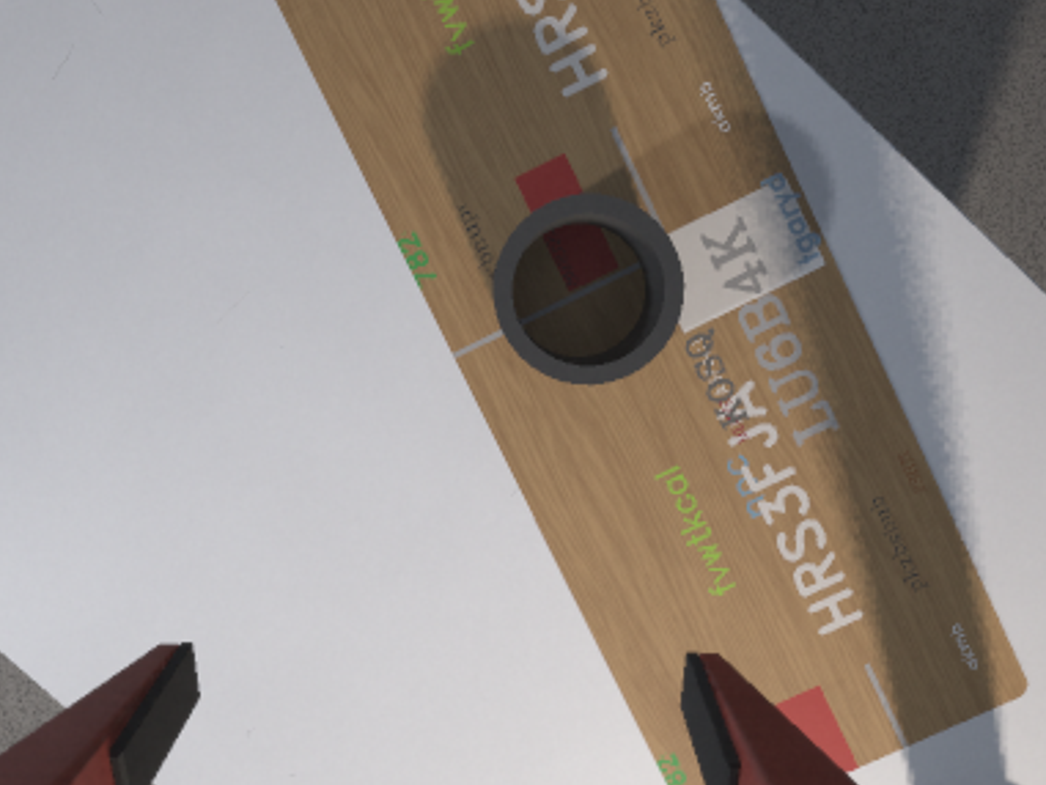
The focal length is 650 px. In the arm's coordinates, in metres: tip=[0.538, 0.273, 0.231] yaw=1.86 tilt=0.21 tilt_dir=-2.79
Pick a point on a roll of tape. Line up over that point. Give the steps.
Roll of tape: pixel (654, 273)
Where the gripper would land: (491, 402)
Offset right in the image: about 0.085 m
Offset up in the image: about 0.075 m
Image right, in the arm's axes = (cos(yaw), sin(yaw)) = (cos(1.86), sin(1.86)) = (-0.285, 0.958)
Image up, in the arm's axes = (-sin(yaw), cos(yaw)) = (-0.958, -0.285)
Move = offset right * image right + offset up * image up = 0.085 * (-0.285, 0.958) + 0.075 * (-0.958, -0.285) = (-0.096, 0.060) m
Goal = tip + move = (0.538, 0.273) + (-0.096, 0.060) = (0.442, 0.333) m
Length of the move = sqrt((-0.096)^2 + 0.060^2) = 0.113 m
Already lined up (within 0.02 m)? 0.113 >= 0.02, so no
